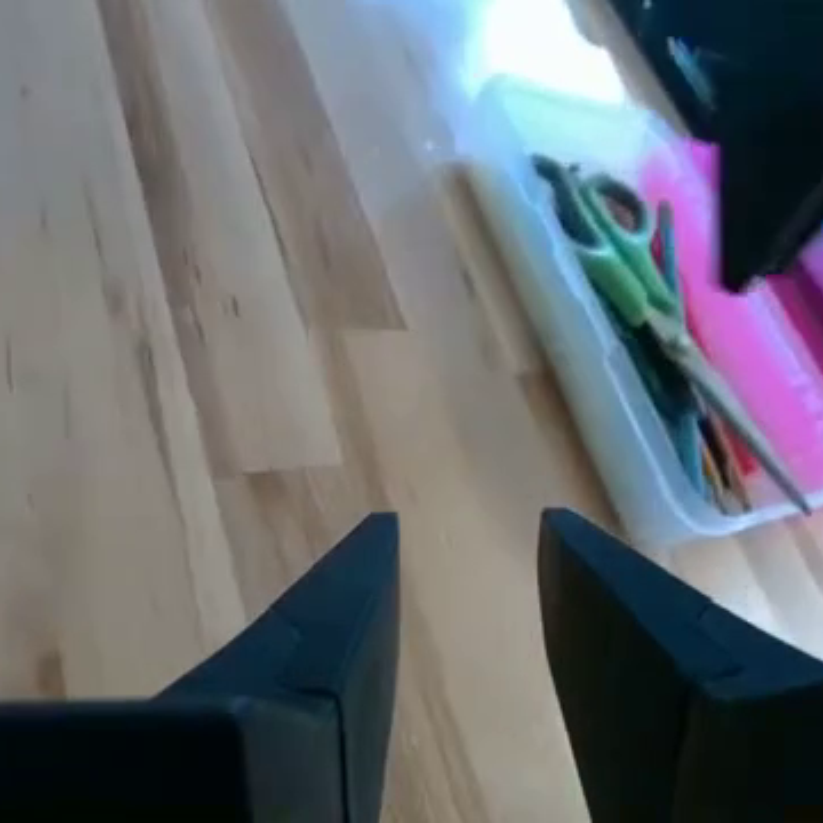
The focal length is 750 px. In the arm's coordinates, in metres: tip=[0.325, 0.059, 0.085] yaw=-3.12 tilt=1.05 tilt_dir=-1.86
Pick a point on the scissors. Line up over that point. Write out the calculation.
Scissors: at (602, 209)
Going straight down, the gripper lands at: (246, 696)
Offset right in the picture: about 0.125 m
Offset up in the picture: about 0.215 m
Picture right, in the arm's axes = (cos(yaw), sin(yaw)) = (cos(-3.12), sin(-3.12)) = (-1.000, -0.022)
Picture up, in the arm's axes = (-sin(yaw), cos(yaw)) = (0.022, -1.000)
Move = offset right * picture right + offset up * picture up = 0.125 * (-1.000, -0.022) + 0.215 * (0.022, -1.000) = (-0.120, -0.218) m
Target = tip + move = (0.325, 0.059) + (-0.120, -0.218) = (0.205, -0.159) m
Length of the move = sqrt((-0.120)^2 + (-0.218)^2) = 0.249 m
Lined up already (within 0.02 m)? 0.249 >= 0.02, so no
